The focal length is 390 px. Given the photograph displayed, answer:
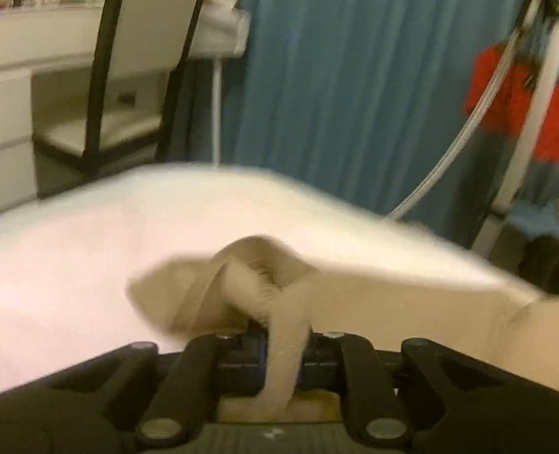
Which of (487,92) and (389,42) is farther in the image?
(389,42)

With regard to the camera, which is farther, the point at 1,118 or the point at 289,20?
the point at 289,20

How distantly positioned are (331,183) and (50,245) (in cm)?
127.9

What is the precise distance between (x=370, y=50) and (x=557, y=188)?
74.8cm

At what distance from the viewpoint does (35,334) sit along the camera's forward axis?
0.14 m

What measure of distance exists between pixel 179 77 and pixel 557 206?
1155mm

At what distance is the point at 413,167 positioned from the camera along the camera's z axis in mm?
1234

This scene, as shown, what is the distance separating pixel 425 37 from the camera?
3.486 ft

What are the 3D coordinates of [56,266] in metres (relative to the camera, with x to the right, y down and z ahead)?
(-0.120, 0.021, 0.181)

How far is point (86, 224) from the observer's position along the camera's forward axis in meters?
0.22

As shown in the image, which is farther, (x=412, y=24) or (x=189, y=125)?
(x=189, y=125)

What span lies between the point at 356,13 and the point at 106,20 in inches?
32.77

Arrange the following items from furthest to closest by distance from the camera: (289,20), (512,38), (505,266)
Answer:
1. (289,20)
2. (505,266)
3. (512,38)

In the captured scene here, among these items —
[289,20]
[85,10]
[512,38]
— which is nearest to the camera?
[512,38]

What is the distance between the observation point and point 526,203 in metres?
0.90

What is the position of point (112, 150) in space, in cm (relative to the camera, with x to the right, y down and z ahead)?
(-44.9, -20.6, 94.9)

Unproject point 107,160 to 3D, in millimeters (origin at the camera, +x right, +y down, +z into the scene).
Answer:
(-458, -179, 944)

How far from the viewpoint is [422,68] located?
1.11 meters

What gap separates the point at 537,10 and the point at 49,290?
2.604ft

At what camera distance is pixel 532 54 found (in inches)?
22.10

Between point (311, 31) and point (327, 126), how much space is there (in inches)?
14.02

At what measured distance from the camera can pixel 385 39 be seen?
112.9cm

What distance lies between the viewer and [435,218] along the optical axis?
3.691ft
